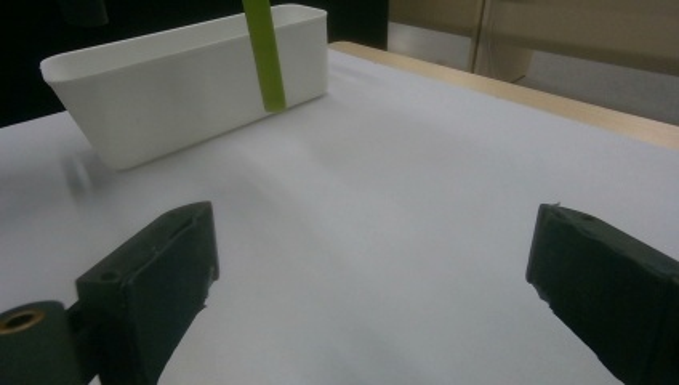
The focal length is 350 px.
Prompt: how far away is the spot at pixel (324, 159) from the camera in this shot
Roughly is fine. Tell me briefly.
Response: Estimated at 33 cm.

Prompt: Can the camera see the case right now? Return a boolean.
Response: True

